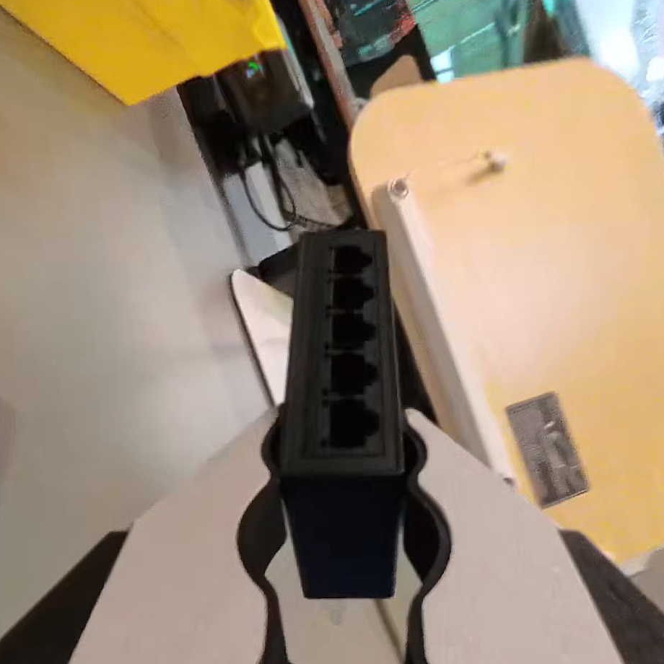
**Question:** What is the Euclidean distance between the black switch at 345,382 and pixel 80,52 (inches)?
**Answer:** About 12 in apart.

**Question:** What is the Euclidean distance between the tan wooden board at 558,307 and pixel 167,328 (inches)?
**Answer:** About 10 in apart.

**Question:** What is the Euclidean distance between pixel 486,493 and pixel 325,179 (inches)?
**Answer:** About 130 in apart.

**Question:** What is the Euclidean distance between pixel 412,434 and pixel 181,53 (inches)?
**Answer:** About 13 in apart.

